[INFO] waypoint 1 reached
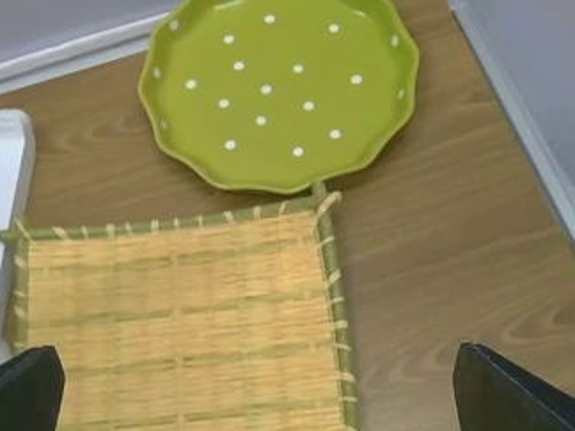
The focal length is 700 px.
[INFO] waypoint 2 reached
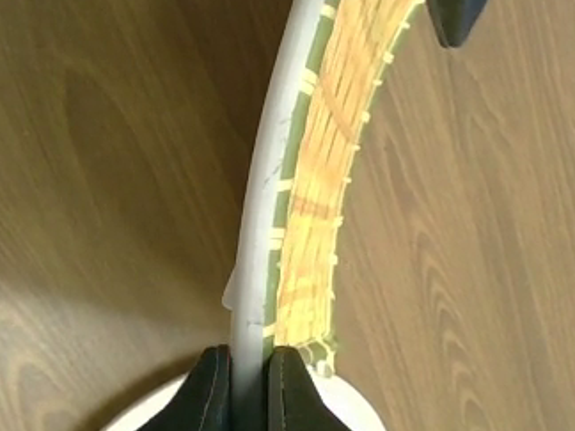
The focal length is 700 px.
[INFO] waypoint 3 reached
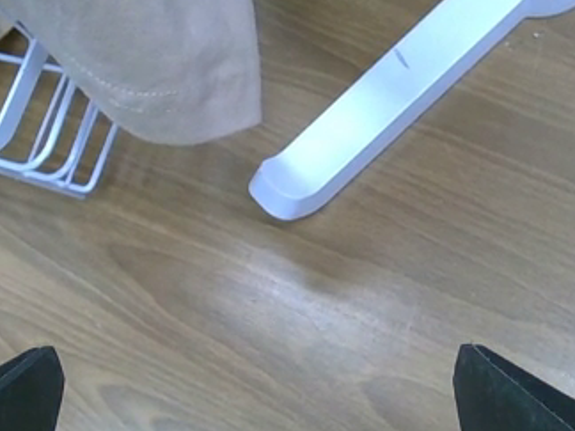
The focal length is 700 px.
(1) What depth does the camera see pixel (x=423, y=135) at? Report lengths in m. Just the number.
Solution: 0.353
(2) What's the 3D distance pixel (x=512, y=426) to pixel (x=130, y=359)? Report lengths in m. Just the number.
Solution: 0.277
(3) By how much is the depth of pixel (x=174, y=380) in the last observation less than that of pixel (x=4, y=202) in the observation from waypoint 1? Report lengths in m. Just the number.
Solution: 0.126
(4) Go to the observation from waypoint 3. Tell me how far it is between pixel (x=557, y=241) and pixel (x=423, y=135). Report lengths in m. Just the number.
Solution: 0.083
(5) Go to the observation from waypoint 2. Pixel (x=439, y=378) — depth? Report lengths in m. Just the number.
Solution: 0.410
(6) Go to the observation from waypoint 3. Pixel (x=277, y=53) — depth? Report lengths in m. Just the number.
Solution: 0.389
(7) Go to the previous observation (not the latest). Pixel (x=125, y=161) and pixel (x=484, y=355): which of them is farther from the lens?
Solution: pixel (x=484, y=355)
